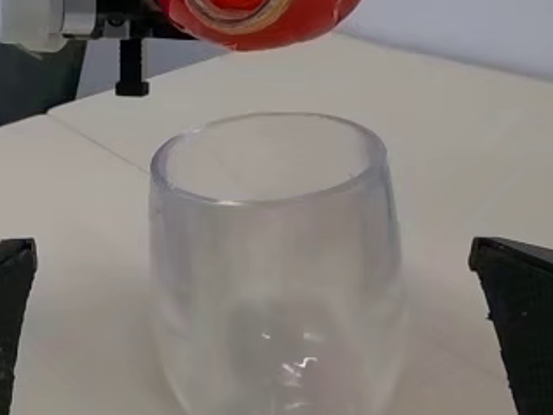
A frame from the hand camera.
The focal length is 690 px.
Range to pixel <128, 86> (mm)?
Around 278 millimetres.
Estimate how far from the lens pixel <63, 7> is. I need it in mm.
Around 225 millimetres.
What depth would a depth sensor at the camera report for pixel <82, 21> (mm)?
Around 232 millimetres.
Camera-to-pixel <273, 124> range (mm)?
Around 182 millimetres.
